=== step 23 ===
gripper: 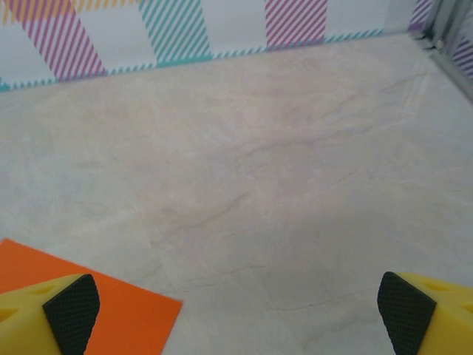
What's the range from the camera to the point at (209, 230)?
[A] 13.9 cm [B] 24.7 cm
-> B
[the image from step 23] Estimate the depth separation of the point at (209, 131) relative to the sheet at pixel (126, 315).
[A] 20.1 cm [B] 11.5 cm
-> B
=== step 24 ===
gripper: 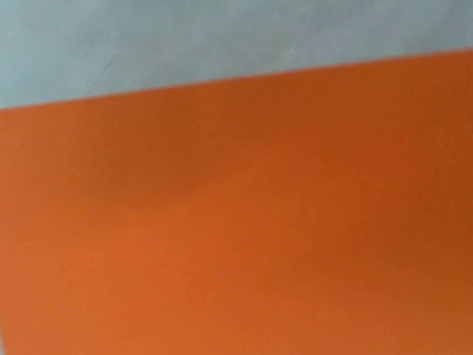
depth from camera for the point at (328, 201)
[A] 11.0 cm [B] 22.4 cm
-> A
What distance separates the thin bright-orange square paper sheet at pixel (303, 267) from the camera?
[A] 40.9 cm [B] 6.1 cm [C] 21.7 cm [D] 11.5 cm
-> D
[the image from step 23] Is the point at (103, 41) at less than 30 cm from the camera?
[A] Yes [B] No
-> B
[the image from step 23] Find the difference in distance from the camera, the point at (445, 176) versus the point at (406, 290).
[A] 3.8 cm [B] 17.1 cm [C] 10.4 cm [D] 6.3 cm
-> B
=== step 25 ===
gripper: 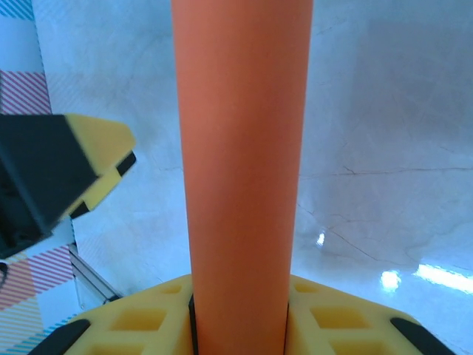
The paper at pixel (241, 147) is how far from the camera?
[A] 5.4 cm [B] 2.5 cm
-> A
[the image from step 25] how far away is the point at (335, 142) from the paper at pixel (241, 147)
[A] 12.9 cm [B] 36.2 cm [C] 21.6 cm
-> A
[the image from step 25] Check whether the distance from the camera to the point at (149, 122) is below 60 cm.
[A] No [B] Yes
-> B
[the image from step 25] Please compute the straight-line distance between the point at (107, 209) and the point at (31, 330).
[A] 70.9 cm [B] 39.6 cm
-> B
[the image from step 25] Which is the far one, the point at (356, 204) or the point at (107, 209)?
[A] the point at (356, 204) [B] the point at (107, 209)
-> B
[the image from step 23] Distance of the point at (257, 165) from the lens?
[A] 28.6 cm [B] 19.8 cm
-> A
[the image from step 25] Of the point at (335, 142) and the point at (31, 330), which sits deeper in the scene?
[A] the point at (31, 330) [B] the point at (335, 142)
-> A
